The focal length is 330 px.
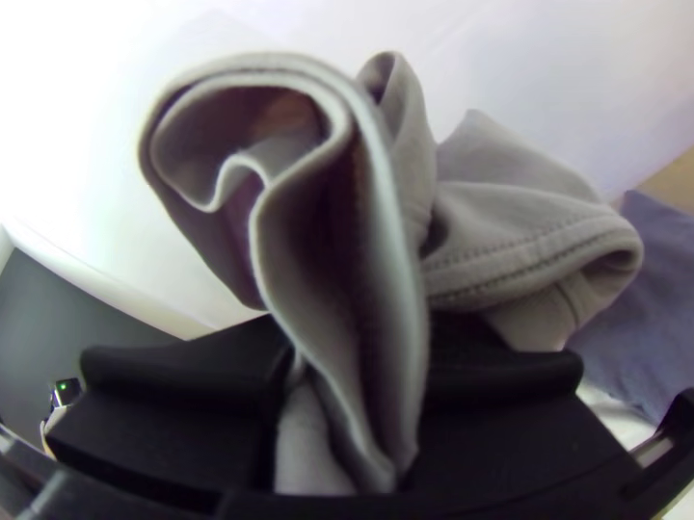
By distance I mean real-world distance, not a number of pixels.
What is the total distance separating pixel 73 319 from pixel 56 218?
876 millimetres

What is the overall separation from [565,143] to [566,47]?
0.136 meters

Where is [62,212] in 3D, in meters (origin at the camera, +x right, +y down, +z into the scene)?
(-0.846, -0.112, 0.708)

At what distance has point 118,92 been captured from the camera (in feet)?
1.191

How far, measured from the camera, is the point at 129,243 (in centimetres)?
77.3

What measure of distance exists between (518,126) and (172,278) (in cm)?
96.3

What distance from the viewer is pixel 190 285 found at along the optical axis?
0.924 metres

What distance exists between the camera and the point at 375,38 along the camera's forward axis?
287 mm

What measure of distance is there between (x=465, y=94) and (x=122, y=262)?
105.1cm

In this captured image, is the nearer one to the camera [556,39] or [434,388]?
[434,388]

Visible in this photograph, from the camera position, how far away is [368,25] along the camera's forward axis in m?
0.277

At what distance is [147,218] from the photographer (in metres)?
0.647

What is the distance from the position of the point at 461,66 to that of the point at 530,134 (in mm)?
132

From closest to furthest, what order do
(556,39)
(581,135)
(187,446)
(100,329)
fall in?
(187,446) → (556,39) → (581,135) → (100,329)

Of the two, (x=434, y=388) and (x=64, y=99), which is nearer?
(x=434, y=388)

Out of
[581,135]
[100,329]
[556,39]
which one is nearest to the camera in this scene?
[556,39]

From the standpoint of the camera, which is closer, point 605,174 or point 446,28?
point 446,28

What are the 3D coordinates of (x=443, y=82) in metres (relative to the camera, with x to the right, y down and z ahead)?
(0.111, -0.195, 0.320)

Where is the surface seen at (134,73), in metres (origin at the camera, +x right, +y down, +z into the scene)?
(-0.297, -0.251, 0.336)

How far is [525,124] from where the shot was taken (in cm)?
34.2

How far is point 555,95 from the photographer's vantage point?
29.9cm

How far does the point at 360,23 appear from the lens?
276mm

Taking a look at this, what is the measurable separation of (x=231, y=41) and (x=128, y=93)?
205 mm
